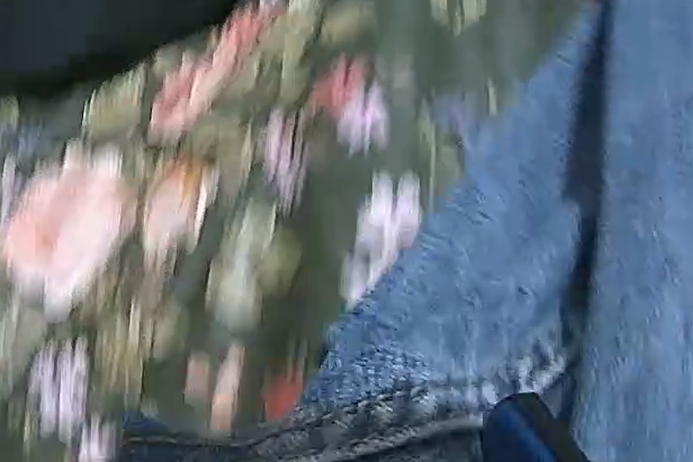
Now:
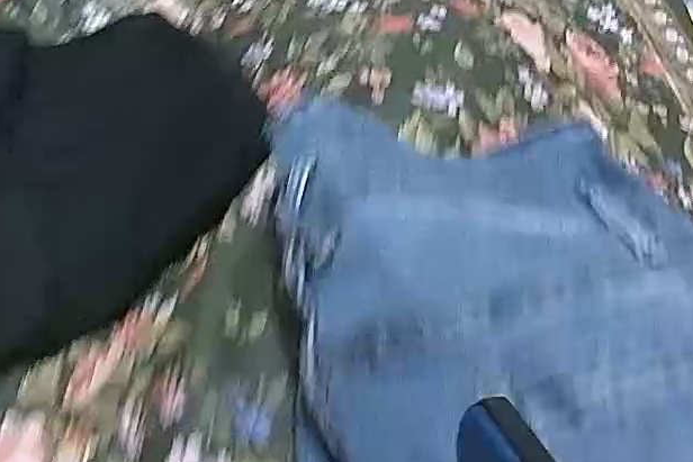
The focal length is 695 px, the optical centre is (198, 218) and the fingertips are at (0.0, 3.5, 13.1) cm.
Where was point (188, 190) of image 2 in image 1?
out of view
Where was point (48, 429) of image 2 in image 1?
[129, 169]
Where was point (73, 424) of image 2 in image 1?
[170, 156]
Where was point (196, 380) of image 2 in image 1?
[400, 85]
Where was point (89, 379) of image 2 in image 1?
[186, 98]
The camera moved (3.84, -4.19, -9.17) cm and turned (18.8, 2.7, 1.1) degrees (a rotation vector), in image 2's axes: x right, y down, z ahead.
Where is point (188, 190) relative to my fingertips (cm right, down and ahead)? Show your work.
Match in image 1: out of view, so can't triangulate
Depth by eye ≈ 37.5 cm
Right of the camera = (x - centre x) · depth / focal length = (188 - 198) · 37.5 / 695 = -0.5 cm
Down from the camera = (y - centre y) · depth / focal length = (190 - 218) · 37.5 / 695 = -1.5 cm
Offset = (right, down, depth) - fingertips = (-0.5, -1.5, 37.5) - (0.0, 3.5, 13.1) = (-0.5, -5.0, 24.4) cm
Is that point where the fingertips would close? no
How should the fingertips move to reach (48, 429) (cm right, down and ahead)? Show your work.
Match in image 1: (129, 169)
Lens distortion: too large to triangulate
Depth by eye ≈ 32.4 cm
Right of the camera ≈ -7.4 cm
Down from the camera ≈ 10.4 cm
Offset = (right, down, depth) - fingertips = (-7.4, 10.4, 32.4) - (0.0, 3.5, 13.1) = (-7.4, 6.9, 19.3) cm
Is that point where the fingertips would close? no
